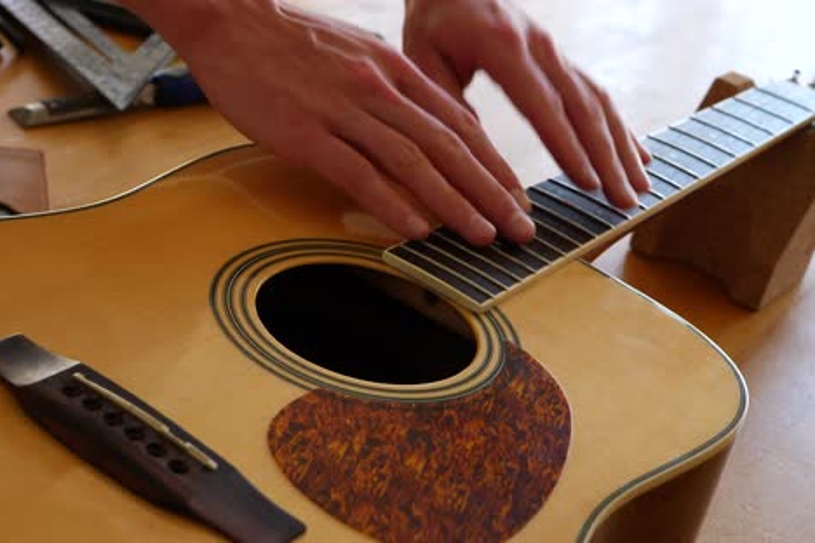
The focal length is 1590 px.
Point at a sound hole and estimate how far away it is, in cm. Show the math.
Pixel: (364, 324)
Endpoints: (258, 294), (474, 354)
Size in the image = sqrt((474 - 258)^2 + (354 - 294)^2) = 224 px
Real size ≈ 10.7 cm
Distance from the camera = focal length * real size / size in the image = 1590 * 10.7 / 224 = 76.0 cm
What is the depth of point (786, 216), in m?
0.826
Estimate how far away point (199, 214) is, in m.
0.753
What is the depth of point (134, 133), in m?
0.894
